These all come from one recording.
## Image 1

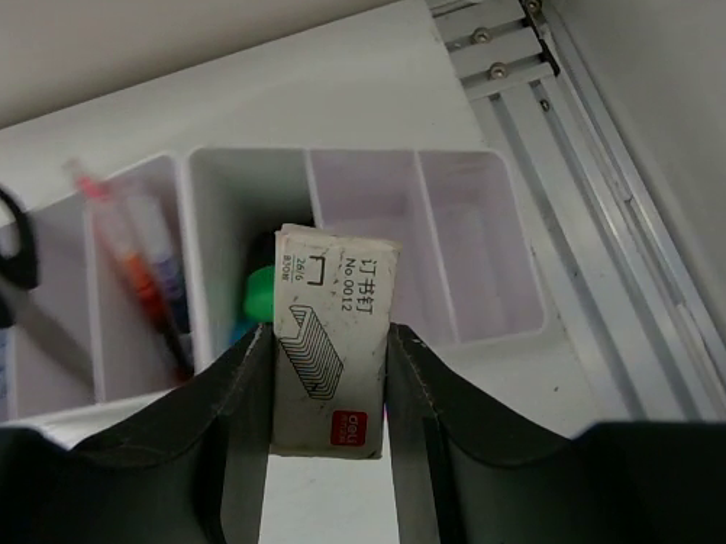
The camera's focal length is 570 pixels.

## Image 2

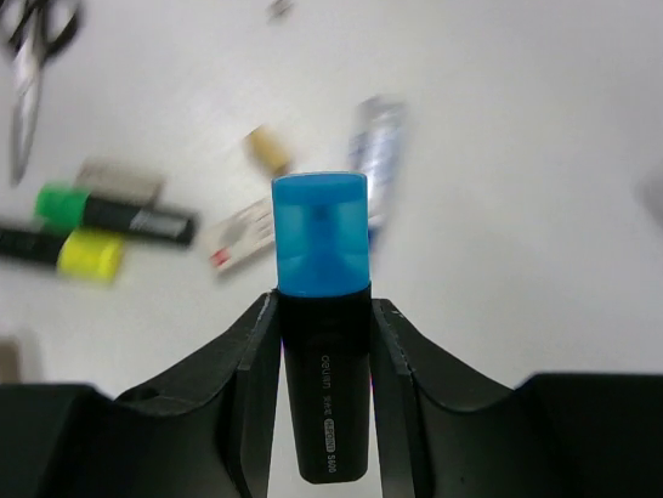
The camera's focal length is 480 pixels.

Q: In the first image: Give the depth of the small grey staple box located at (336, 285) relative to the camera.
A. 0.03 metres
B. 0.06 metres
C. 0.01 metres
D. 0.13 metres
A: D
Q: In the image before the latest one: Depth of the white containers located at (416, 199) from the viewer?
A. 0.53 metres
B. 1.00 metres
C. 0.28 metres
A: C
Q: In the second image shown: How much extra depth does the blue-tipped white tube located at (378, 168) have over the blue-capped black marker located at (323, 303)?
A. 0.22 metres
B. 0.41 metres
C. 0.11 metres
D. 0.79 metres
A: A
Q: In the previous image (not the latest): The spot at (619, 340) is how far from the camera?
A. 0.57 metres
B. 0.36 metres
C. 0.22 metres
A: B
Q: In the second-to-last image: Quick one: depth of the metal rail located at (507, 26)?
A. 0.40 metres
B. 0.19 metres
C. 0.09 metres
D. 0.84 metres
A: A
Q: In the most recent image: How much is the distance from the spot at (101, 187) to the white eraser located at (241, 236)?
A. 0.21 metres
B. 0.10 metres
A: B
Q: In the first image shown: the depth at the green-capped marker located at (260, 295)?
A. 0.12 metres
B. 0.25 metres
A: B
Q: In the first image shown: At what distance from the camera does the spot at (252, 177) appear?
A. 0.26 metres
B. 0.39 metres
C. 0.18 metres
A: A
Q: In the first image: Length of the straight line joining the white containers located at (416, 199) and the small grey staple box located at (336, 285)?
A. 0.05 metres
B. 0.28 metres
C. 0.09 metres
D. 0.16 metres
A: D
